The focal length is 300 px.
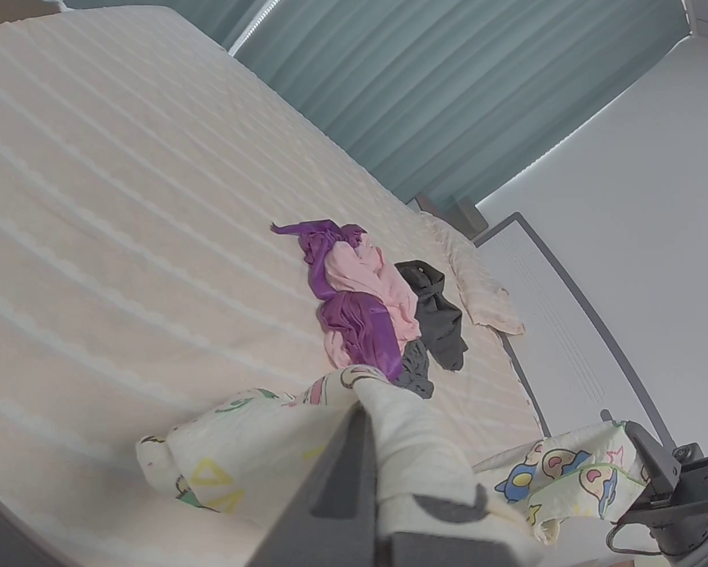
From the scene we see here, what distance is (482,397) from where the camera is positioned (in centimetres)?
82.4

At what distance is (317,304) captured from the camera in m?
0.537

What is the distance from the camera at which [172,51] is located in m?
0.603

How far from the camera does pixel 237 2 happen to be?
92.6cm

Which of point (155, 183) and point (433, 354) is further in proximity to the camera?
point (433, 354)

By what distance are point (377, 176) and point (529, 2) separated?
1.334m

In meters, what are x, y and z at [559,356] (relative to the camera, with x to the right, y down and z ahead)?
(0.905, 0.349, 1.139)

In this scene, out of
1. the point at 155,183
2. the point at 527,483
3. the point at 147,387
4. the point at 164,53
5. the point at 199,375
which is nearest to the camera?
the point at 527,483

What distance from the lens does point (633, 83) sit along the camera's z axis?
1.185 meters

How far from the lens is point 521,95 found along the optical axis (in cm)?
135.1

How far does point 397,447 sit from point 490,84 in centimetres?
184.3

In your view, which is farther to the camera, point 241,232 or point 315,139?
point 315,139

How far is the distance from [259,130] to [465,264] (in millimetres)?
1015

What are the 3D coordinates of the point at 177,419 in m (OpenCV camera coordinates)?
(-0.177, 0.138, 0.264)

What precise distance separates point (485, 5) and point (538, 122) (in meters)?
0.805

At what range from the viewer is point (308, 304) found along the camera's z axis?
521 millimetres

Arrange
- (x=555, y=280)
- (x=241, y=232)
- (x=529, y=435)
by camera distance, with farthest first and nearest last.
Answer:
(x=555, y=280)
(x=529, y=435)
(x=241, y=232)

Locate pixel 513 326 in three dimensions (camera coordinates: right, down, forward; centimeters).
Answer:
(74.4, 21.7, 128.4)

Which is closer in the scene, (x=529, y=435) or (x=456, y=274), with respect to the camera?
(x=529, y=435)

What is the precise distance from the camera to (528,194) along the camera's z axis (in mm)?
1611

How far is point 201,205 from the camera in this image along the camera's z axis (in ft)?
1.472

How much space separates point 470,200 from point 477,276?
86.9 centimetres

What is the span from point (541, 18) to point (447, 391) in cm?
184.7
